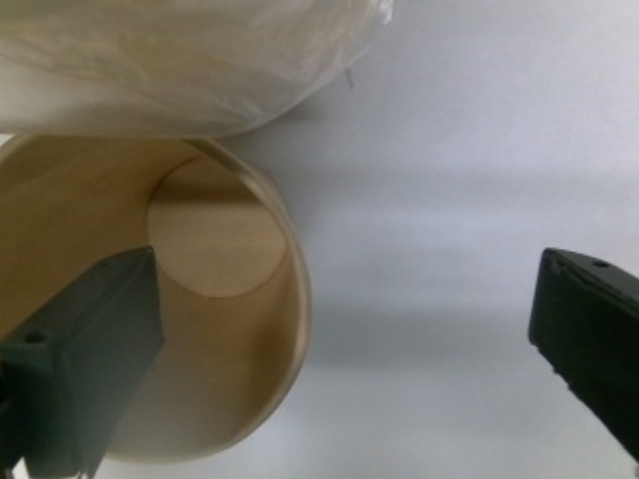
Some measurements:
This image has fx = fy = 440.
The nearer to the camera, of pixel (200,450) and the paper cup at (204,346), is pixel (200,450).
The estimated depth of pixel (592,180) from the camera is 15 centimetres.
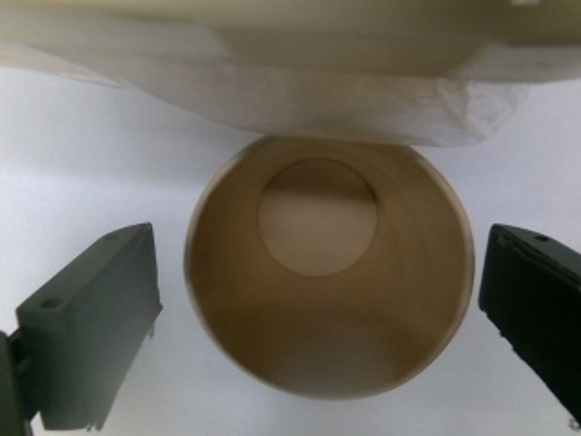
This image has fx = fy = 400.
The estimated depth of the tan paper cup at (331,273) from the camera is 18 centimetres.
